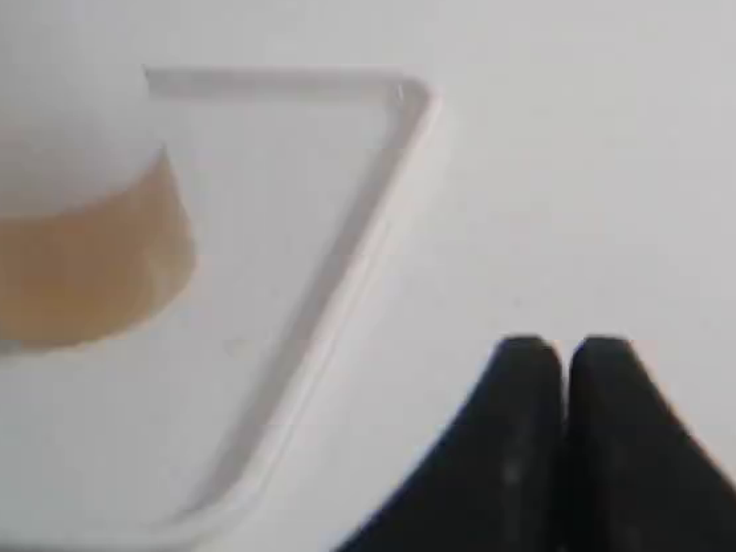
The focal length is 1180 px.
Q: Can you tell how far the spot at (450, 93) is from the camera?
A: 52.0 cm
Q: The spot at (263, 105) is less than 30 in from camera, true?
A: yes
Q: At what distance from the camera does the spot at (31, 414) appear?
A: 39.2 cm
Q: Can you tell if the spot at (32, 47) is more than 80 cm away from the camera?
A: no
